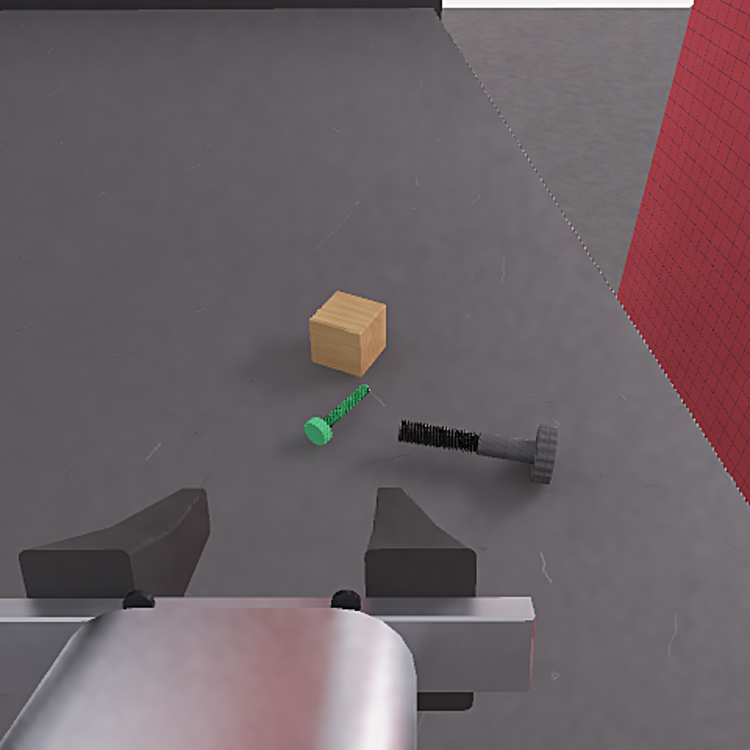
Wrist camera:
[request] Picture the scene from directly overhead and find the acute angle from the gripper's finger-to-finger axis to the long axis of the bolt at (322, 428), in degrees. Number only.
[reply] 56
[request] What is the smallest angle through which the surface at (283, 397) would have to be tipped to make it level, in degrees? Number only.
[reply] 0
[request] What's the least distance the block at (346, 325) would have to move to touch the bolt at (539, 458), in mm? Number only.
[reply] 47
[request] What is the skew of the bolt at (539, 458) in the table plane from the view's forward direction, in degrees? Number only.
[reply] 76
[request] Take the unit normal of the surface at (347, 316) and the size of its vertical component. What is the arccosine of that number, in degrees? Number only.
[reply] 0
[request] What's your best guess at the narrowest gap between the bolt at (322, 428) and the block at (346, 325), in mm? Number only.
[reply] 13
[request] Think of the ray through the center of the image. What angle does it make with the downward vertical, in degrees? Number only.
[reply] 50
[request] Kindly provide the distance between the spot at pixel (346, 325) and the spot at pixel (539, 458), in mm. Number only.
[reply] 110
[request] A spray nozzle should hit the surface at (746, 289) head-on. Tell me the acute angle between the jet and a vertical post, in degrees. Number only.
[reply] 90
